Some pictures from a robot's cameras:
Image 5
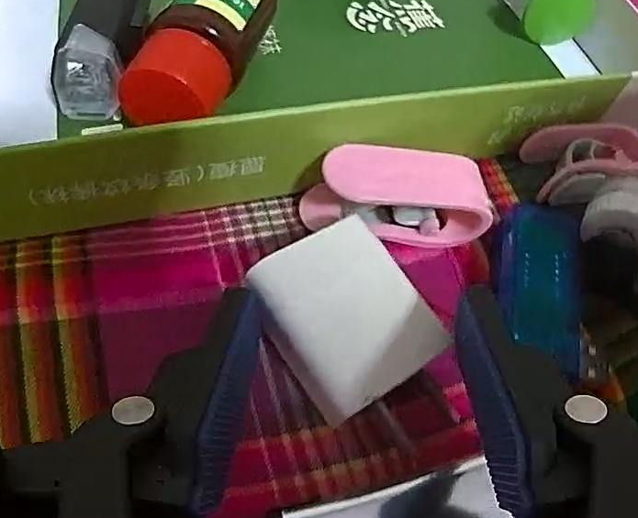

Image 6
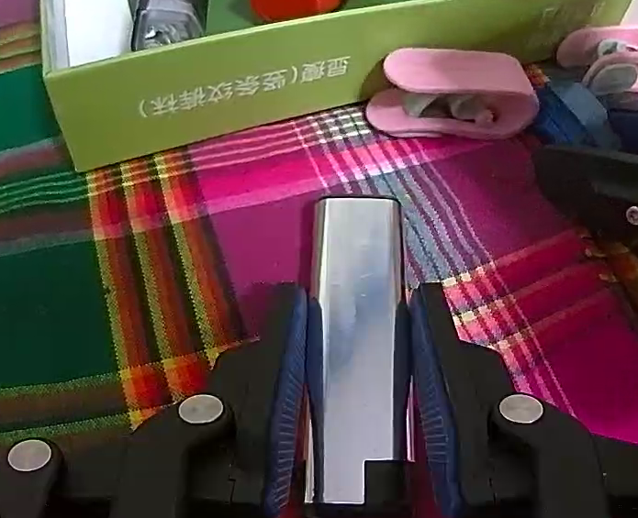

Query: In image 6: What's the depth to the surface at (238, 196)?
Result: about 0.147 metres
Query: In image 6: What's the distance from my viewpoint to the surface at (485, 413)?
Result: about 0.081 metres
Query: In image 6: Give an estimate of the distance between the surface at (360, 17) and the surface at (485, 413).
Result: about 0.102 metres
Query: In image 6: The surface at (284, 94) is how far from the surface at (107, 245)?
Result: about 0.062 metres
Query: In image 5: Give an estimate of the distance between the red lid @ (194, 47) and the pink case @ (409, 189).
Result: about 0.065 metres
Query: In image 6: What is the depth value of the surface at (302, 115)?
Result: about 0.163 metres
